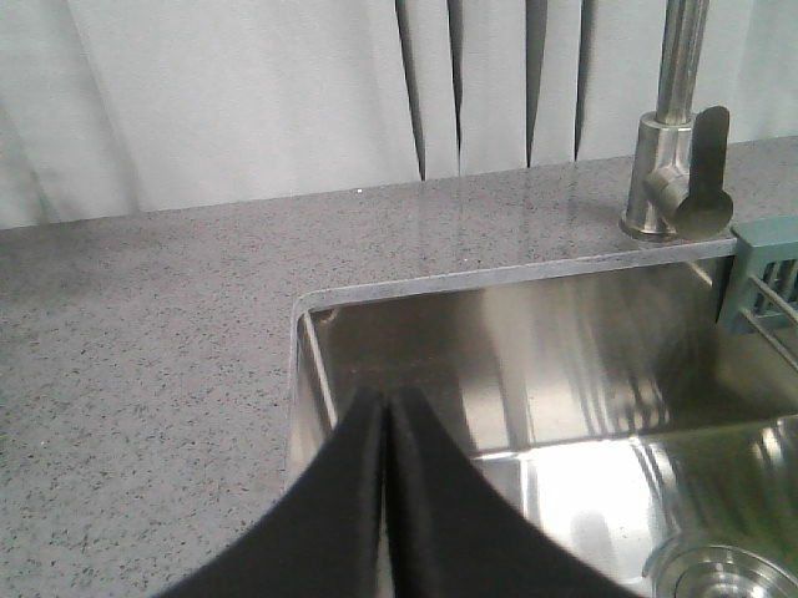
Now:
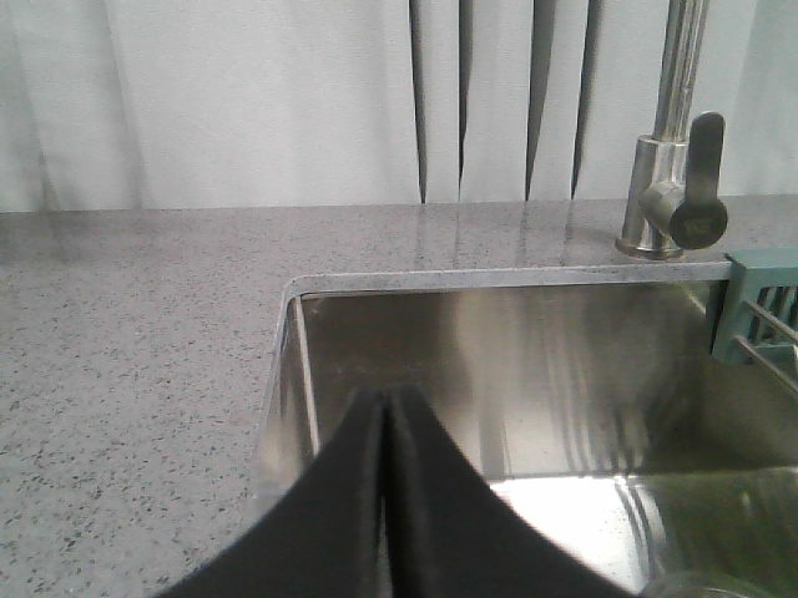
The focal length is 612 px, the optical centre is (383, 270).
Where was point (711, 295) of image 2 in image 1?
[717, 268]
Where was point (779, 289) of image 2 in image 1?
[785, 262]
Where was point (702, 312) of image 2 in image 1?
[709, 284]
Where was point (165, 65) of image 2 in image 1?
[143, 69]
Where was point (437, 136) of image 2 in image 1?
[431, 112]
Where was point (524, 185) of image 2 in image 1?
[525, 149]
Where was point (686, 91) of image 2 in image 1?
[689, 73]
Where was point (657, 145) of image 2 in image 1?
[660, 129]
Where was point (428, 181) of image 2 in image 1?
[426, 155]
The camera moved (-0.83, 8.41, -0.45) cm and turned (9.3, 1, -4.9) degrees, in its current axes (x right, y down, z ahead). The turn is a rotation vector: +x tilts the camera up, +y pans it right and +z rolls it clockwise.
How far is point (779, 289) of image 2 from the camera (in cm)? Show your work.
In image 1: (785, 262)
Lens distortion: small
Corrected for the turn = (785, 262) rotated by (-9.3, -1, 4.9) degrees = (771, 396)
Shift in y = 396 - 289 = 107 px
Pixels from centre = 396 - 270 = 126 px
Depth = (focal length * move down - pixels from centre * move ahead) / shift = (612 * 8.41 - 126 * (-0.45)) / 107 = (5146.92 - (-56.7)) / 107 = 5203.62 / 107 = 48.6 cm
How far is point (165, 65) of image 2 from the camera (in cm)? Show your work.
In image 1: (143, 69)
Lens distortion: small
Corrected for the turn = (143, 69) rotated by (-9.3, -1, 4.9) degrees = (154, 154)
Shift in y = 154 - 65 = 89 px
Pixels from centre = 154 - 270 = -116 px
Depth = (focal length * move down - pixels from centre * move ahead) / shift = (612 * 8.41 - (-116) * (-0.45)) / 89 = (5146.92 - 52.2) / 89 = 5094.72 / 89 = 57.2 cm
